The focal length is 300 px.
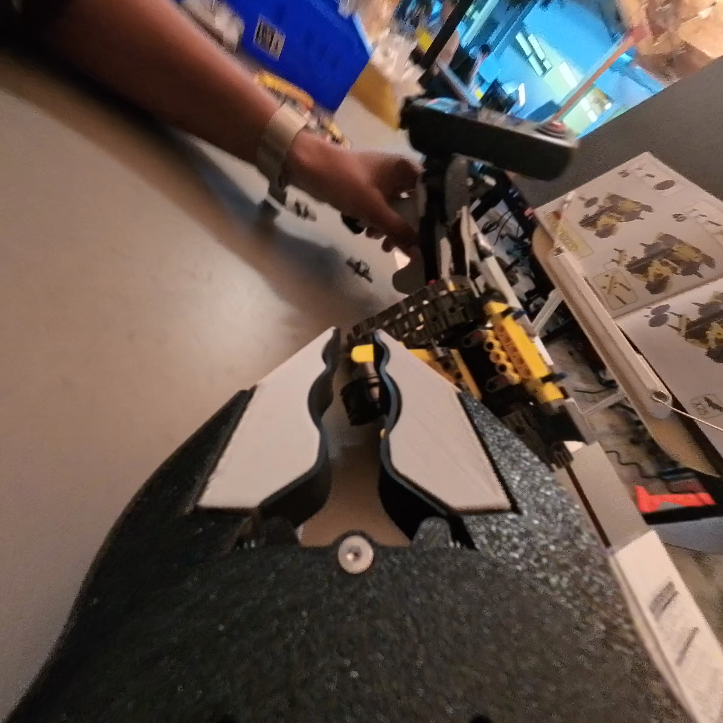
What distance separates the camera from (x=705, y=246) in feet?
0.965

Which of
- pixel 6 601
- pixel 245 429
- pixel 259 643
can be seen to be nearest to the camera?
pixel 259 643

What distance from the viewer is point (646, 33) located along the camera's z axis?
447.0 cm

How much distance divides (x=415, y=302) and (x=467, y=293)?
0.038m

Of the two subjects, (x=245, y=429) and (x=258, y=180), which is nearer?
(x=245, y=429)

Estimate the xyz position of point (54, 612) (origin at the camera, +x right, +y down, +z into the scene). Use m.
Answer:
(-0.117, 0.095, 0.115)

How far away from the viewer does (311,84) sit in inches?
20.28

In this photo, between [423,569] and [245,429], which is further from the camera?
[245,429]

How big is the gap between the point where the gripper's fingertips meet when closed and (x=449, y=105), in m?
0.205

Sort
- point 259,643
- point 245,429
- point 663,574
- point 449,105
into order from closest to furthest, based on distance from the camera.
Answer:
1. point 259,643
2. point 245,429
3. point 449,105
4. point 663,574

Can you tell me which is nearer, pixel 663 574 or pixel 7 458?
pixel 7 458

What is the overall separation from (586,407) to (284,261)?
326.4cm

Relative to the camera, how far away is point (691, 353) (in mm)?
271

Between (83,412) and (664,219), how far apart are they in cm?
51.8

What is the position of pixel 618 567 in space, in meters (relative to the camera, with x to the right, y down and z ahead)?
(0.303, 0.242, 0.357)

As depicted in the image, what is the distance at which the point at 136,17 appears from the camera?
21.8cm

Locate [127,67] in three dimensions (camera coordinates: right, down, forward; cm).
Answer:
(-18.0, -22.6, 23.3)

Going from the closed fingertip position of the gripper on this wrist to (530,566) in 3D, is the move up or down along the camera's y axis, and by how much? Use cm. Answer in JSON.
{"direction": "down", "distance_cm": 5.1}

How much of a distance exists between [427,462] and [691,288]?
15.25 inches

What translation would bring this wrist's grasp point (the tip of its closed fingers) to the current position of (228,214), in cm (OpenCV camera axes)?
(-12.0, -11.8, 12.1)

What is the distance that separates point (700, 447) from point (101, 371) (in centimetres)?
44.7

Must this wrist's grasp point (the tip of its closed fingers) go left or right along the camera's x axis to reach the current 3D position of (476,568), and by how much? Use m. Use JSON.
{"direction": "right", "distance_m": 0.019}

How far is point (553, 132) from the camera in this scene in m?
0.208

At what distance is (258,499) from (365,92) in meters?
0.938

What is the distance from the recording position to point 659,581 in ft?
1.295

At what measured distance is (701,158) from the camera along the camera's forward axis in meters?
0.325

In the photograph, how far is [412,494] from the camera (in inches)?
2.72
